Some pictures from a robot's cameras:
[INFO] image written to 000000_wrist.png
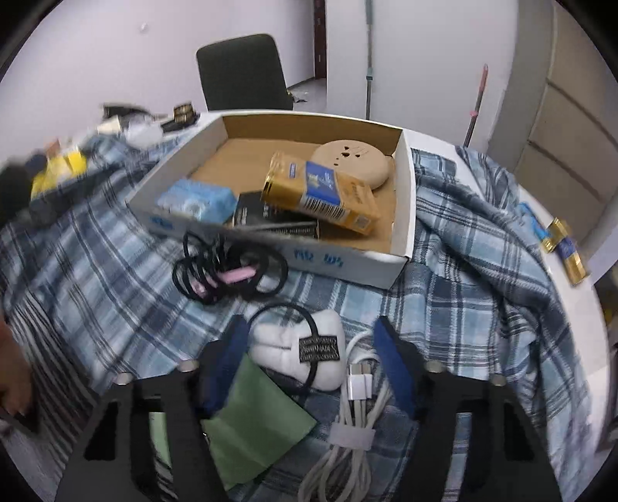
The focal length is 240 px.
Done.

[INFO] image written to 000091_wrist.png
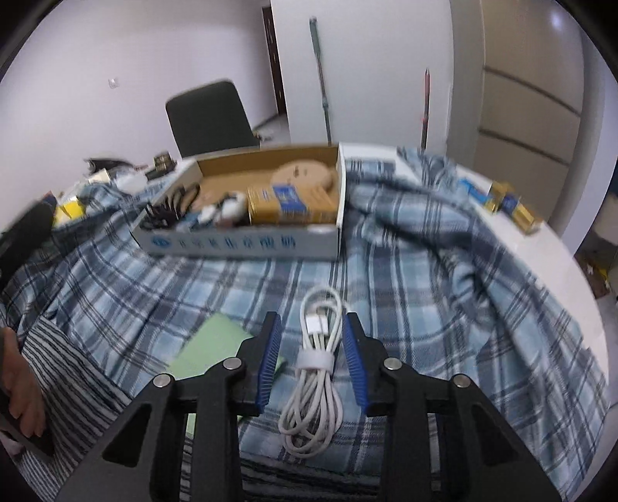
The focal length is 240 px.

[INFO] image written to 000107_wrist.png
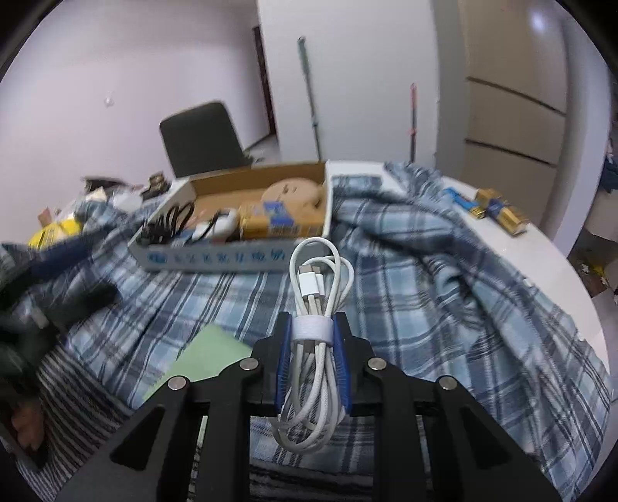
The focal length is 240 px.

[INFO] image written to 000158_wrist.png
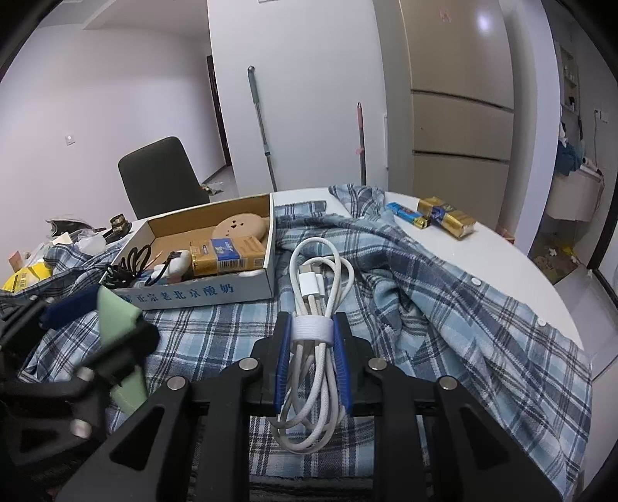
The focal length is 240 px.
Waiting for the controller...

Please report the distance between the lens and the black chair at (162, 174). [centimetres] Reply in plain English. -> 93 cm or so.
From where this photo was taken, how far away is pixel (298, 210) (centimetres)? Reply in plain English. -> 39 cm from the camera.
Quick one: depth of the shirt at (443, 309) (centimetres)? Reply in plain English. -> Maybe 15 cm.
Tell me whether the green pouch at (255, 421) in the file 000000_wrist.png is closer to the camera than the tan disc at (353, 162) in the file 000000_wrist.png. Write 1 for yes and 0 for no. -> 1
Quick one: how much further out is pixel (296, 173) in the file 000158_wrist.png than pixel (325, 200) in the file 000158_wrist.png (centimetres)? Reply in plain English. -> Close to 95 cm.
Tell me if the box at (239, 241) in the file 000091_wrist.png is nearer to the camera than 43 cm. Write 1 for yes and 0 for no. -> 1
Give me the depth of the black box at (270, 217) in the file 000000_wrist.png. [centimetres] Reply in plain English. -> 17 cm, roughly.
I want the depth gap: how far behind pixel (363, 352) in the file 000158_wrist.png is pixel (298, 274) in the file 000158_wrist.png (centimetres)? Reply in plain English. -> Around 5 cm deeper.
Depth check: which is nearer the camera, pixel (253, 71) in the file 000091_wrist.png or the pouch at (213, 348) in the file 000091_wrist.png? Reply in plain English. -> The pouch at (213, 348) in the file 000091_wrist.png is closer.
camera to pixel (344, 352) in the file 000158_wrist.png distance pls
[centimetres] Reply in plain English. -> Estimated at 9 cm.
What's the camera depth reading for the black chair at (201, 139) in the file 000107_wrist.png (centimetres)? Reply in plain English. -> I'd say 94 cm.
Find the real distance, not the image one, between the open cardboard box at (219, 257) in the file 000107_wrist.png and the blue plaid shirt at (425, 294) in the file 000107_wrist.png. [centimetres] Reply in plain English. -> Straight line: 19 cm.
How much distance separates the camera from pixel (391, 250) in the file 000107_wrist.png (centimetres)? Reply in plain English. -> It's about 23 cm away.
